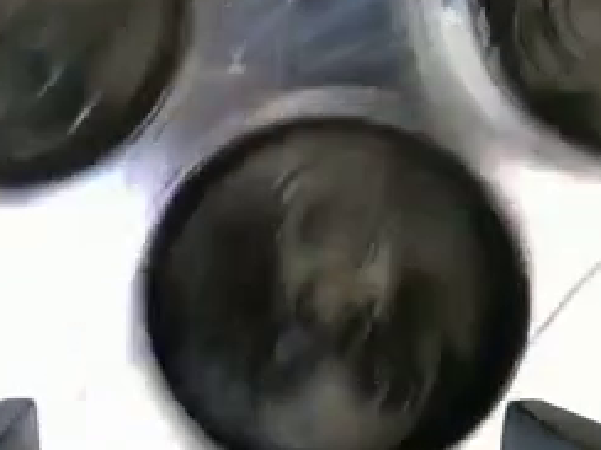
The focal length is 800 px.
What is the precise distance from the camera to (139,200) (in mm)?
251

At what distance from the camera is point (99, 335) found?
25.3cm

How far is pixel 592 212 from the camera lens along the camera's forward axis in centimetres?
28.0

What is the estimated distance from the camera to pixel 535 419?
10.2cm

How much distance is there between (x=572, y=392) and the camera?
0.940 feet

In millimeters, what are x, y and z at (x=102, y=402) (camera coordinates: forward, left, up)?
(256, 66, -59)

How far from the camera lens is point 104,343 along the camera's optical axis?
0.832 ft

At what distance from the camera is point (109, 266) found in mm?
251

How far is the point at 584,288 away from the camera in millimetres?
283

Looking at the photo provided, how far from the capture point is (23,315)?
248mm

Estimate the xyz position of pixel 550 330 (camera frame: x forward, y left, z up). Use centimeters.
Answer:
(28.2, -8.5, -3.7)
